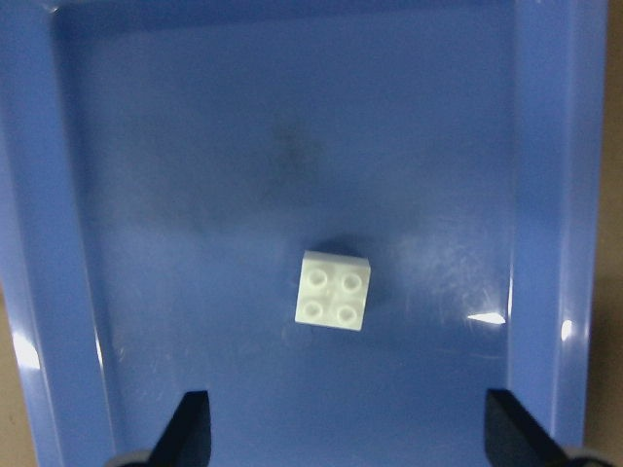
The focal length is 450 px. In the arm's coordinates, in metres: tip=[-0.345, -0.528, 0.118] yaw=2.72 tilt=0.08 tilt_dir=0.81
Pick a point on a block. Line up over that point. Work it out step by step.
Block: at (334, 282)
Where the gripper would land: (340, 310)
Offset right in the picture ≈ -0.004 m
Offset up in the picture ≈ 0.016 m
Picture right, in the arm's axes = (cos(yaw), sin(yaw)) = (cos(2.72), sin(2.72)) = (-0.912, 0.409)
Picture up, in the arm's axes = (-sin(yaw), cos(yaw)) = (-0.409, -0.912)
Move = offset right · picture right + offset up · picture up = -0.004 · (-0.912, 0.409) + 0.016 · (-0.409, -0.912) = (-0.003, -0.016) m
Goal = tip + move = (-0.345, -0.528) + (-0.003, -0.016) = (-0.348, -0.544) m
Distance to move = √((-0.003)² + (-0.016)²) = 0.016 m
Already lined up (within 0.02 m)? 0.016 < 0.02, so yes
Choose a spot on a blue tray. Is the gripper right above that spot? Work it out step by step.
Blue tray: at (191, 143)
Where the gripper would land: (340, 310)
Offset right in the picture ≈ -0.087 m
Offset up in the picture ≈ 0.093 m
Picture right, in the arm's axes = (cos(yaw), sin(yaw)) = (cos(2.72), sin(2.72)) = (-0.912, 0.409)
Picture up, in the arm's axes = (-sin(yaw), cos(yaw)) = (-0.409, -0.912)
Move = offset right · picture right + offset up · picture up = -0.087 · (-0.912, 0.409) + 0.093 · (-0.409, -0.912) = (0.041, -0.120) m
Goal = tip + move = (-0.345, -0.528) + (0.041, -0.120) = (-0.304, -0.648) m
Distance to move = √(0.041² + (-0.120)²) = 0.127 m
Lined up (within 0.02 m)? 0.127 ≥ 0.02, so no
